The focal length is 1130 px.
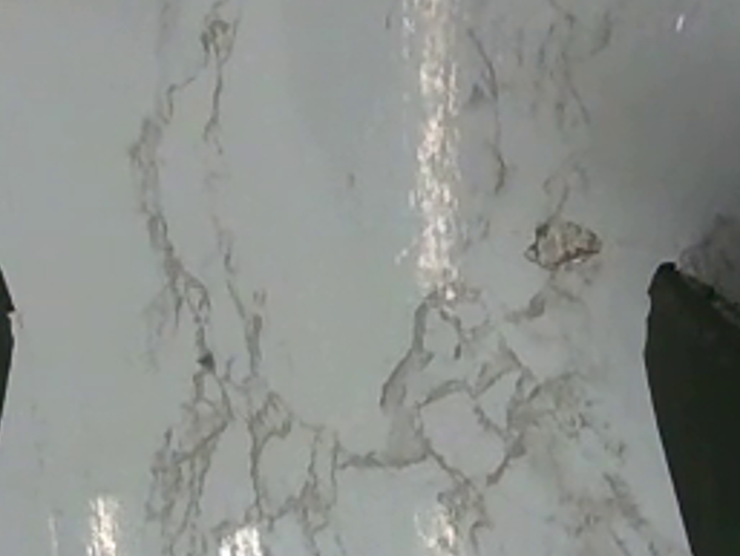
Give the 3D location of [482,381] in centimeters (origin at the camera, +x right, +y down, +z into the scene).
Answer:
(1.8, 1.6, 18.6)

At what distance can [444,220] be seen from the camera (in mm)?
181

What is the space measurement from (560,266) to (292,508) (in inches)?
3.57

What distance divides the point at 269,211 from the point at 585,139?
72 millimetres

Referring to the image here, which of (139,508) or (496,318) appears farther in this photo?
(139,508)

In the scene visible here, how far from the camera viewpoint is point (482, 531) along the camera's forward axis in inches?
7.72

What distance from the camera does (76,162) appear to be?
0.251 meters

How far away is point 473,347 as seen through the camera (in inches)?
7.28

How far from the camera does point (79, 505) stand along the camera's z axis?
0.972 ft

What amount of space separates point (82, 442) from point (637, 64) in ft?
0.615

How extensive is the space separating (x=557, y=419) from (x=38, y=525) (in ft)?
0.621

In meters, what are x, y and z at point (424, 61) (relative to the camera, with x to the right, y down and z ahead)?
(0.008, -0.034, 0.174)

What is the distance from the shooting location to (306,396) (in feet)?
0.714

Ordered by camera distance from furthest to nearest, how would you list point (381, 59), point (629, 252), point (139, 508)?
point (139, 508) > point (381, 59) > point (629, 252)

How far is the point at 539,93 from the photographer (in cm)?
16.1

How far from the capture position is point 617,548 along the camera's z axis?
0.579 ft

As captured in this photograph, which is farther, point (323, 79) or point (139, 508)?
point (139, 508)

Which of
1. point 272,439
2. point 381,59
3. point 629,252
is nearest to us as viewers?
point 629,252

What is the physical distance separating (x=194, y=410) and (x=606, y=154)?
0.402ft

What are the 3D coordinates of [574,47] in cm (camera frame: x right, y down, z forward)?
(2.8, -3.2, 15.5)

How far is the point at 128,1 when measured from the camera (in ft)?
0.726
